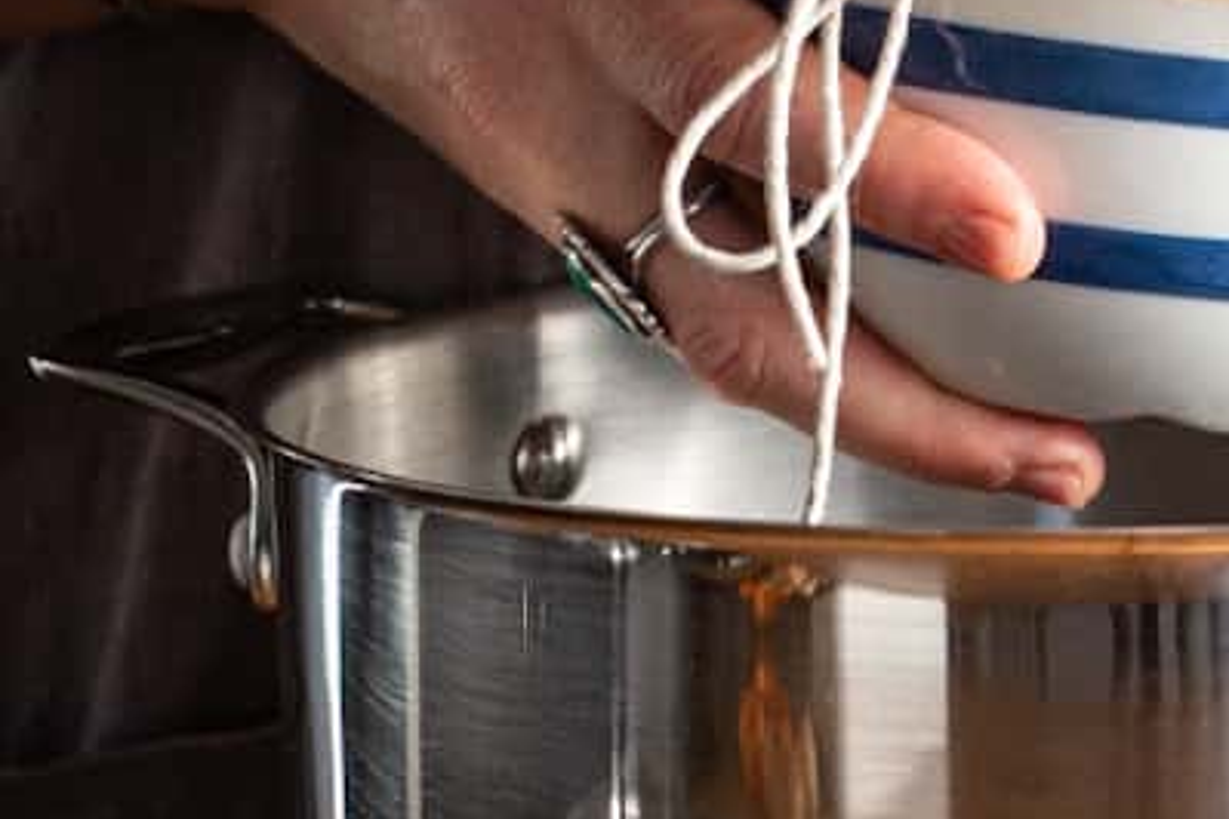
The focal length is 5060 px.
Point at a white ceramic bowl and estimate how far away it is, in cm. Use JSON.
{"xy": [1205, 189], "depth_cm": 71.5}
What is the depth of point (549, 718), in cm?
67.9
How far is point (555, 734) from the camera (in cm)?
68.0
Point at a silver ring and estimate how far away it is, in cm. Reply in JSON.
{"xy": [623, 266], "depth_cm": 76.5}
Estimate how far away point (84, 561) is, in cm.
92.6
